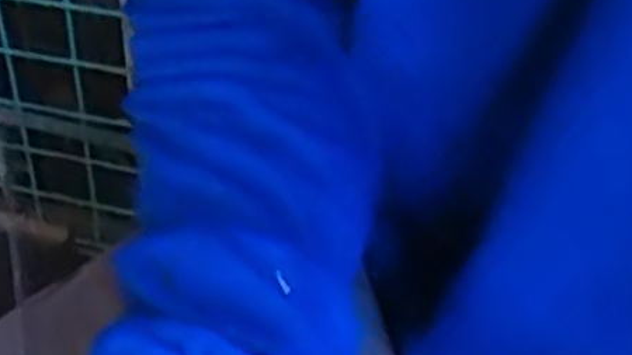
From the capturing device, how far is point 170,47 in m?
0.335

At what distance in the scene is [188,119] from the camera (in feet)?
1.046

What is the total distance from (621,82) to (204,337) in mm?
118

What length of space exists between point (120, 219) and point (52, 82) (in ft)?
0.526

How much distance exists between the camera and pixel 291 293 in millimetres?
279

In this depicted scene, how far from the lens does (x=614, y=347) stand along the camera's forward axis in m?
0.311

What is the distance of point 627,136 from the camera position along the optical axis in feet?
0.851

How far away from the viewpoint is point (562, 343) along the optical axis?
0.324m

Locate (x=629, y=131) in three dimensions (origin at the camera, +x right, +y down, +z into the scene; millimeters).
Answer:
(75, -11, 258)

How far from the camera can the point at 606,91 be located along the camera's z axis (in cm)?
25.3

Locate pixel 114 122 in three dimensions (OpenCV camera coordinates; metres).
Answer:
(-0.163, -0.045, 0.806)

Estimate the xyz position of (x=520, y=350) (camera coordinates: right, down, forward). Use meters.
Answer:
(0.066, 0.057, 0.340)

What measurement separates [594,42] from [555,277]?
0.086m

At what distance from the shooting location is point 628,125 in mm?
257

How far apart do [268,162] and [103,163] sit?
21.67 inches

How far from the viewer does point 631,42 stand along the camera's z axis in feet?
0.787
